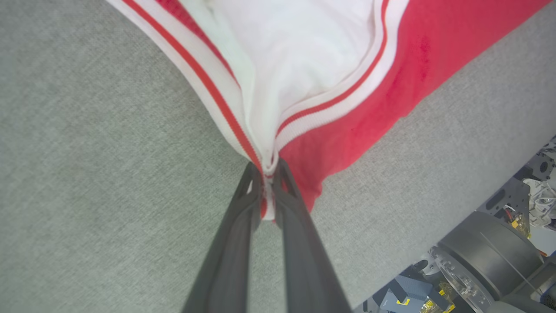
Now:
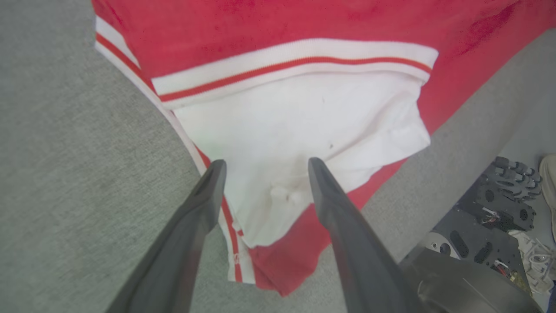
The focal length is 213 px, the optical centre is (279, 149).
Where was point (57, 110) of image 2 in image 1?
[147, 165]
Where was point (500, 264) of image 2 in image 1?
[508, 208]
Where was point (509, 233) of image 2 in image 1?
[523, 181]
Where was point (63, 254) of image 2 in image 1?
[185, 280]
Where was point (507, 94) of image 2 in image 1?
out of view
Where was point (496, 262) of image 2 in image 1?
[505, 206]
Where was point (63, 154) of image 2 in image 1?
[165, 205]
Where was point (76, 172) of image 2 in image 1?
[182, 219]
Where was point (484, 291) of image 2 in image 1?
[495, 243]
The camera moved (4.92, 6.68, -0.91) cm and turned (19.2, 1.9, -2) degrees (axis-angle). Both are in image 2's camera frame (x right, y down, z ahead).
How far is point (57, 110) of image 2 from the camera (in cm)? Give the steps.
In image 1: (147, 165)
Lens distortion: too large to triangulate
Estimated depth ≈ 11.5 cm
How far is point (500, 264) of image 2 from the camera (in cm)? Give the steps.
In image 1: (508, 208)
Lens distortion: too large to triangulate
Estimated depth ≈ 44.4 cm
